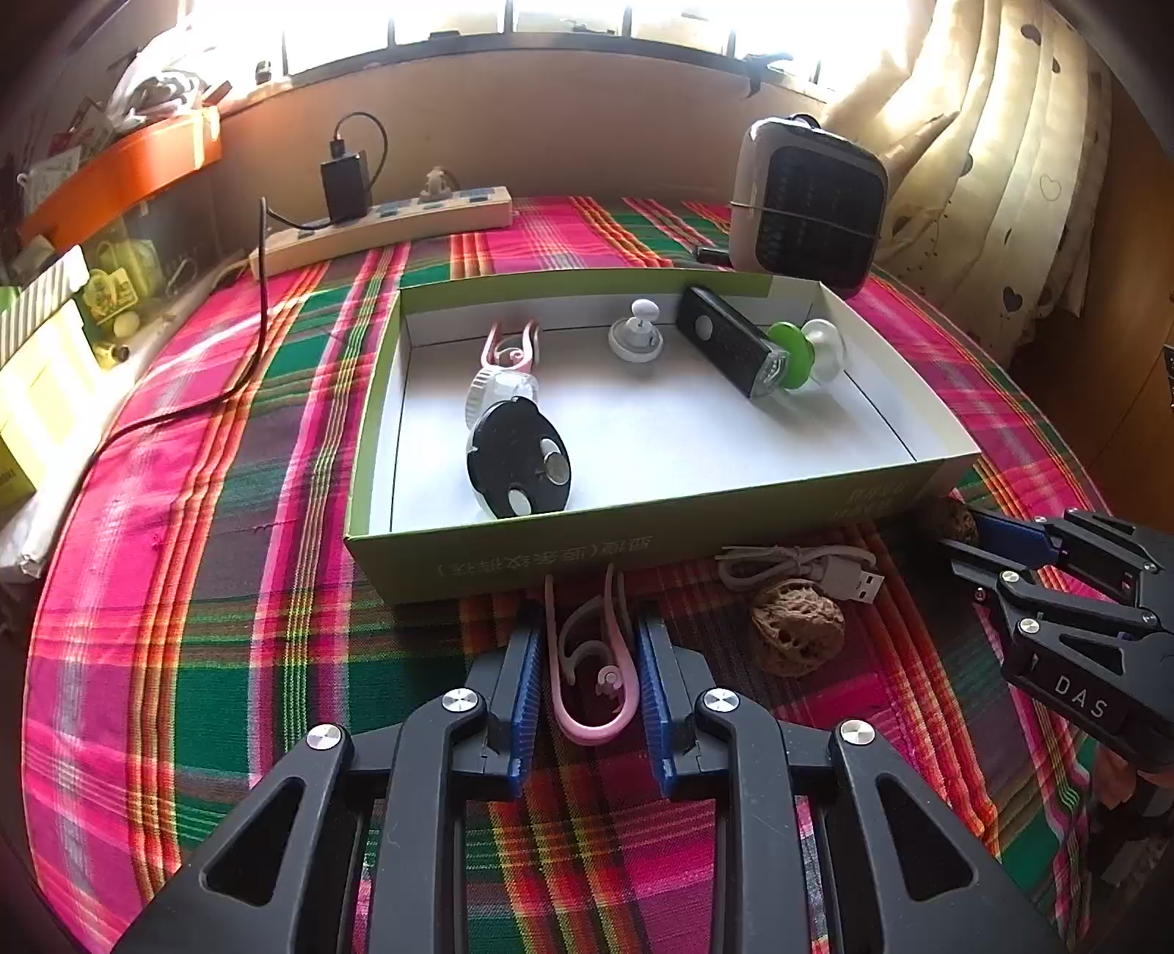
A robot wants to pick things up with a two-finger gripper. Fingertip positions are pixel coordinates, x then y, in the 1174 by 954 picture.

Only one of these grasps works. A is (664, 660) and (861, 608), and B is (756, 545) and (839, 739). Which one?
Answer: A

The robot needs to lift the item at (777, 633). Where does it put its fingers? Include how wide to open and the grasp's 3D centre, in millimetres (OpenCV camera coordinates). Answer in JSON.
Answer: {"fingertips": [[764, 581], [797, 707]], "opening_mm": 42, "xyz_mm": [57, 42, 121]}

